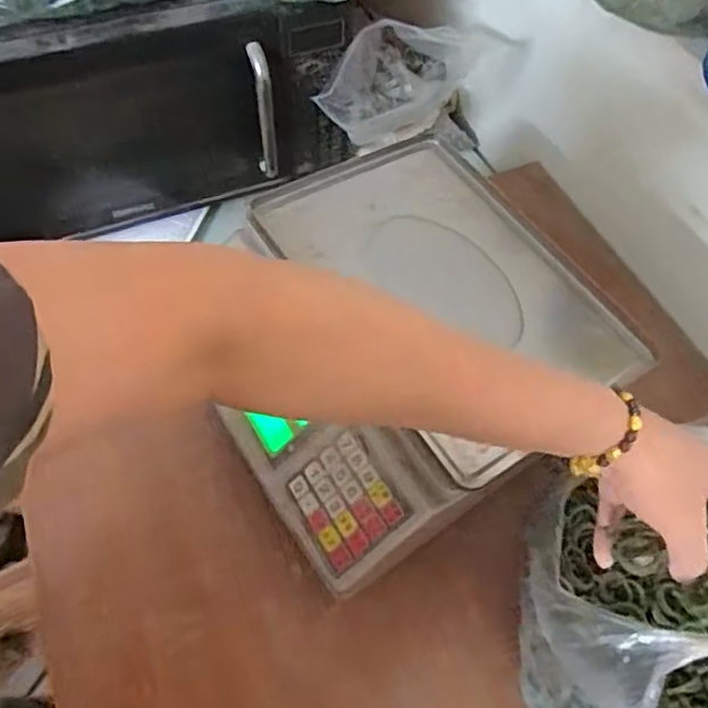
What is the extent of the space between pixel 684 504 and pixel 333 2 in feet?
1.632

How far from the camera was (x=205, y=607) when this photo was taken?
0.526m

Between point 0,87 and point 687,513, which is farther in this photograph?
point 0,87

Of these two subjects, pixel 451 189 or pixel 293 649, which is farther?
pixel 451 189

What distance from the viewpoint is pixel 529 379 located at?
12.37 inches

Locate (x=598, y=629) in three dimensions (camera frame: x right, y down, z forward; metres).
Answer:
(0.137, 0.151, 0.392)

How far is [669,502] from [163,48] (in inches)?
20.69

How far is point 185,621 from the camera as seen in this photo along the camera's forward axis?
0.522 meters

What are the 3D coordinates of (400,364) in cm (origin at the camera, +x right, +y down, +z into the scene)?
(2.1, 0.4, 29.7)

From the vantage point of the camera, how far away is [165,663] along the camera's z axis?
51.0cm

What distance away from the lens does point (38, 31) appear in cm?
53.7

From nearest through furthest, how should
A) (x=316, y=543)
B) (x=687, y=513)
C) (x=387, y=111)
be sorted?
(x=687, y=513)
(x=316, y=543)
(x=387, y=111)

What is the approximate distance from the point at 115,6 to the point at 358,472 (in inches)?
17.19

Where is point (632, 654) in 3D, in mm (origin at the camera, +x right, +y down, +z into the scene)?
(147, 156, 373)

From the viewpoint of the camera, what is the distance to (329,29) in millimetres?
607

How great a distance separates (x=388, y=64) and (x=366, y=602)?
23.69 inches

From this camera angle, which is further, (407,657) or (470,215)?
(470,215)

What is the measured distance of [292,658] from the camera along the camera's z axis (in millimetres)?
507

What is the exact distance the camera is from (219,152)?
697 millimetres

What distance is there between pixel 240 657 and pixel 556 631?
0.226 m

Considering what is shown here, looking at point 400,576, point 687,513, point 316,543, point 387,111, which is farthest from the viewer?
point 387,111

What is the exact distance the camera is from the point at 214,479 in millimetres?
572

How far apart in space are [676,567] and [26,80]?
0.596m
